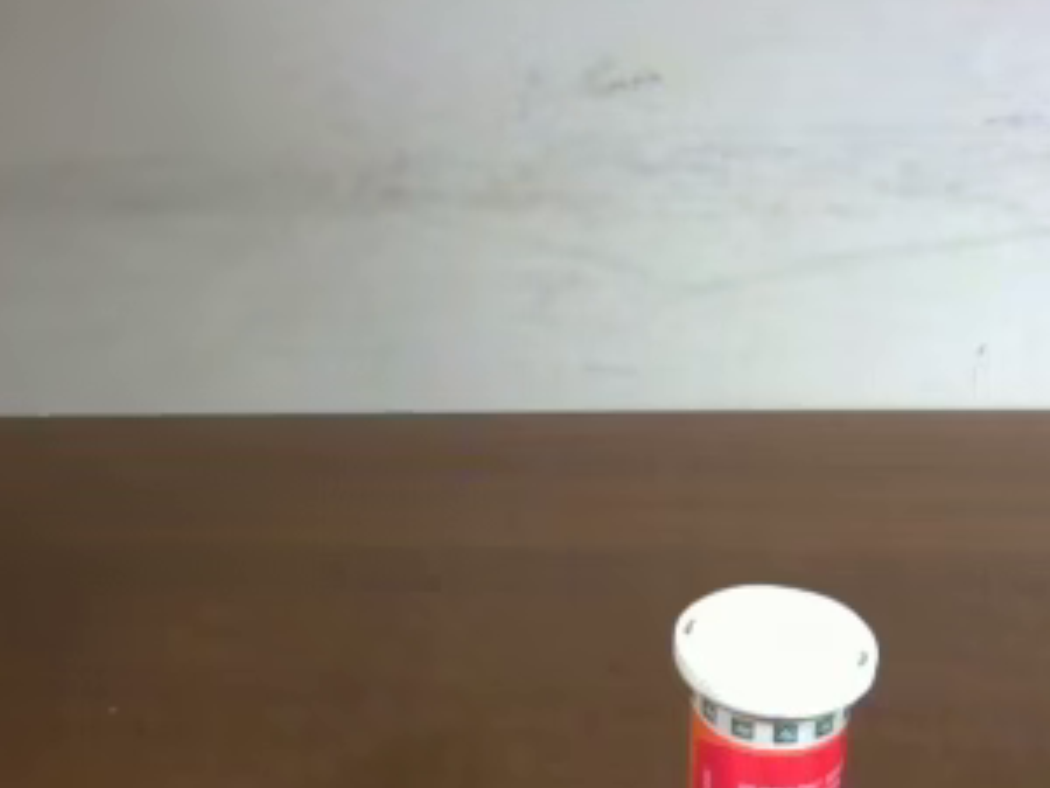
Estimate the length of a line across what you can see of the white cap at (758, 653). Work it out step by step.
Physical span ≈ 3.2 cm
Endpoints: (677, 653), (876, 653)
Apparent span = 876 - 677 = 199 px
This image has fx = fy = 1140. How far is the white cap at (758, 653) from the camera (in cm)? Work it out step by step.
Depth = focal length · physical span / apparent span = 1140 · 3.2 / 199 = 18.3 cm
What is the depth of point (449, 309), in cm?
61.3
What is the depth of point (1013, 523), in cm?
49.8
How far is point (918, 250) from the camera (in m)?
0.564
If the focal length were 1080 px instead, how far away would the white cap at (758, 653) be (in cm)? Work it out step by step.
Depth = focal length · physical span / apparent span = 1080 · 3.2 / 199 = 17.4 cm
